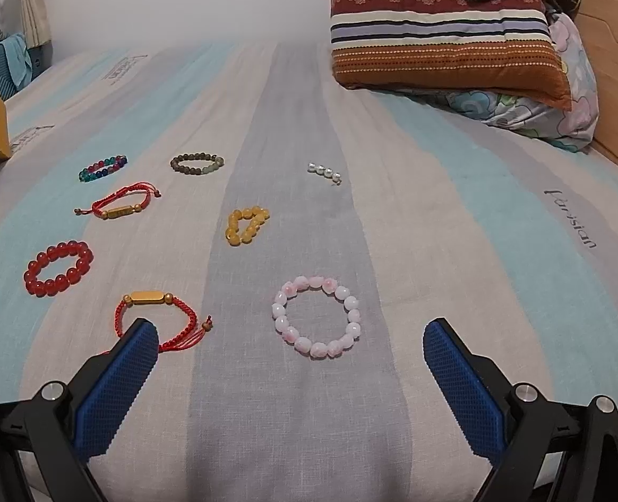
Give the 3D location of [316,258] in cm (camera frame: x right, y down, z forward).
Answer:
(0.7, 0.7, 29.9)

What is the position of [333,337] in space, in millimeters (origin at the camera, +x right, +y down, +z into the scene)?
(19, 65, 240)

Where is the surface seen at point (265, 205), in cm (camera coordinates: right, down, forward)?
(-4.7, -4.9, 35.0)

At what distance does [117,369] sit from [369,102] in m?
0.77

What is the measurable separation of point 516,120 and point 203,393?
34.21 inches

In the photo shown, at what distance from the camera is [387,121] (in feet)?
2.03

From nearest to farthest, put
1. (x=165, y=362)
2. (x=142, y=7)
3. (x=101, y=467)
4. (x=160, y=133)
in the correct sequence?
(x=101, y=467), (x=165, y=362), (x=160, y=133), (x=142, y=7)

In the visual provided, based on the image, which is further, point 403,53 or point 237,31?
point 237,31

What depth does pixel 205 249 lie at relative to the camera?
29.2 centimetres

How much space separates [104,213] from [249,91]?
0.54 metres

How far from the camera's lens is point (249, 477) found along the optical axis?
0.521ft

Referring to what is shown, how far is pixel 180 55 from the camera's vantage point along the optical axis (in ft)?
3.10

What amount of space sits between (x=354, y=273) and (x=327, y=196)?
118 mm

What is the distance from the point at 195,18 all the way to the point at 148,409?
4.374ft

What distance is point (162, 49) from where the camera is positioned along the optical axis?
3.239ft

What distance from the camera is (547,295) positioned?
0.27 meters

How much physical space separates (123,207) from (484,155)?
0.58 m

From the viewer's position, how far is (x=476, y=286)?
0.929ft

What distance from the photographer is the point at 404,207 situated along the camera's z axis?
369 mm

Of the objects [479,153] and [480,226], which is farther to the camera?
[479,153]

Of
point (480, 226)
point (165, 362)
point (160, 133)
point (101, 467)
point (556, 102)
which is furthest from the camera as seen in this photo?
point (556, 102)

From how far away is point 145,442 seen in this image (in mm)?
163

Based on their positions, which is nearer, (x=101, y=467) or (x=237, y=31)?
(x=101, y=467)
